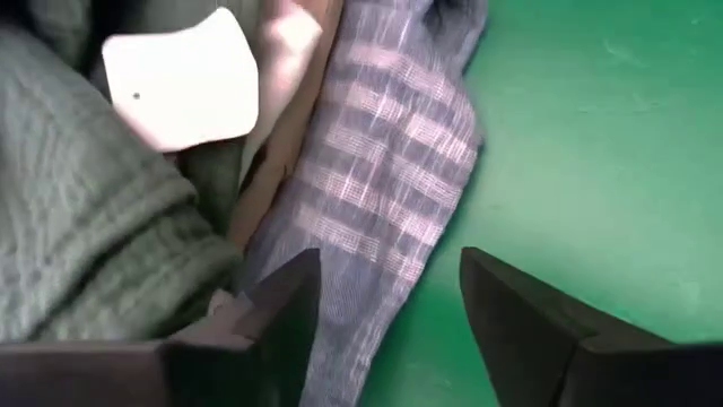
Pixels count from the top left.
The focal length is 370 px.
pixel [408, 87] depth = 156 millimeters
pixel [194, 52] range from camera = 130 millimeters
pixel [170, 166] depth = 113 millimeters
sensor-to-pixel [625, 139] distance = 127 millimeters
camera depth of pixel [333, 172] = 161 millimeters
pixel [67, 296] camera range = 102 millimeters
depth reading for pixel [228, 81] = 130 millimeters
